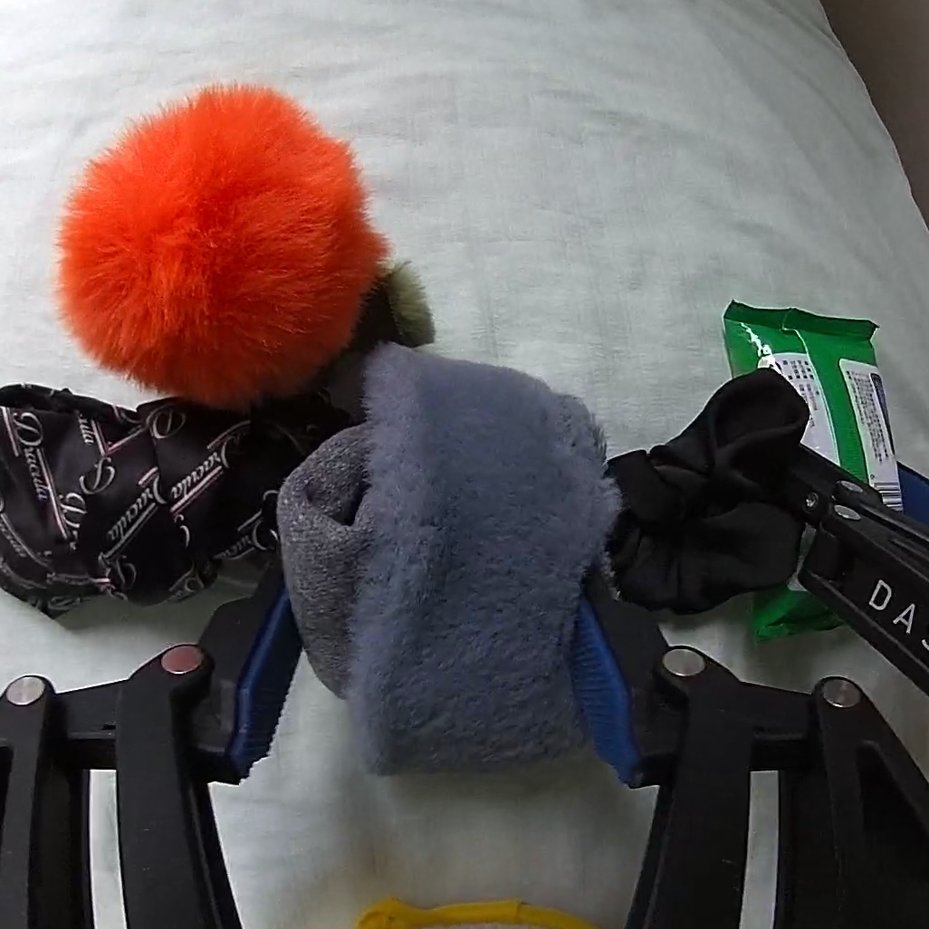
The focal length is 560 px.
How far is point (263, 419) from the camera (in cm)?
12.0
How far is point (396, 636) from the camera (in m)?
0.086
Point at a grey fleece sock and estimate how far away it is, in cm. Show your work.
Location: (454, 567)
Edges: (281, 544), (582, 586)
Size in pixels = √((582 − 281)² + (586 − 544)²) = 304 px
Real size ≈ 5.2 cm
Depth = focal length × real size ÷ size in pixels = 560 × 5.2 ÷ 304 = 9.6 cm
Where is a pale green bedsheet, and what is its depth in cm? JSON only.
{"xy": [435, 87], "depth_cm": 17.7}
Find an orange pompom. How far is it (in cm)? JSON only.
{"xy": [218, 250], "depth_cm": 8.8}
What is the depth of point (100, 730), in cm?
6.2
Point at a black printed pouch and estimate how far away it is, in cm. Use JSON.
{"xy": [91, 512], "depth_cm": 10.3}
